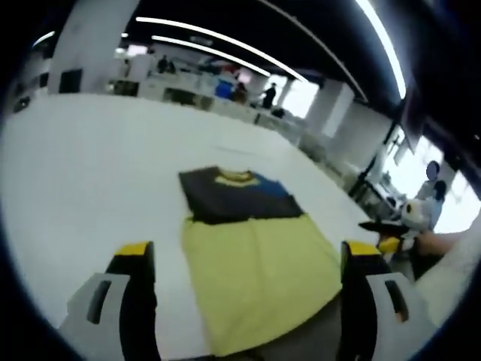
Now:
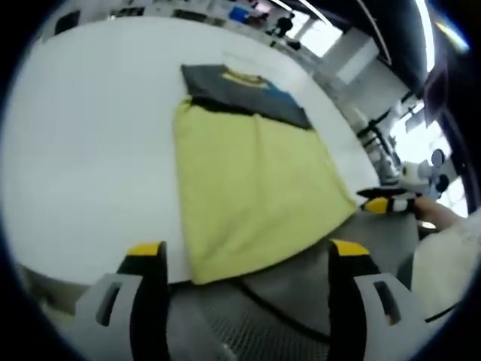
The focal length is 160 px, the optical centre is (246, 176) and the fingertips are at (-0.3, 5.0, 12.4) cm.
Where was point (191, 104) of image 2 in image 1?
[193, 221]
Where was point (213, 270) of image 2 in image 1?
[230, 345]
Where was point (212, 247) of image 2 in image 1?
[228, 330]
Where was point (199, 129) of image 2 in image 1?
[204, 246]
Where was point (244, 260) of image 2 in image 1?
[254, 337]
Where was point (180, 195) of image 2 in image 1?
[198, 303]
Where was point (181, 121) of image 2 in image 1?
[188, 239]
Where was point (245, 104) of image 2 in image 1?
[240, 210]
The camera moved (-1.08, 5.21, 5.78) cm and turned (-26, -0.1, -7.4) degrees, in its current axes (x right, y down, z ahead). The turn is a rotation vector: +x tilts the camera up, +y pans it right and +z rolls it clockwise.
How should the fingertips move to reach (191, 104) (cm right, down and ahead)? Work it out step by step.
Match in image 1: (193, 221)
Lens distortion: too large to triangulate
Depth by eye ≈ 21.8 cm
Right of the camera ≈ -8.5 cm
Down from the camera ≈ -10.9 cm
Offset = (right, down, depth) - fingertips = (-8.5, -10.9, 21.8) - (-0.3, 5.0, 12.4) = (-8.2, -15.9, 9.4) cm
Is that point where the fingertips would close? no
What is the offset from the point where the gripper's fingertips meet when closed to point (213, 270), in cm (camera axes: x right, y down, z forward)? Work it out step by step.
Match in image 1: (230, 345)
Lens distortion: too large to triangulate
Depth by eye ≈ 13.2 cm
Right of the camera ≈ -3.2 cm
Down from the camera ≈ 9.0 cm
Offset = (right, down, depth) - fingertips = (-3.2, 9.0, 13.2) - (-0.3, 5.0, 12.4) = (-2.9, 4.0, 0.8) cm
Is that point where the fingertips would close? no
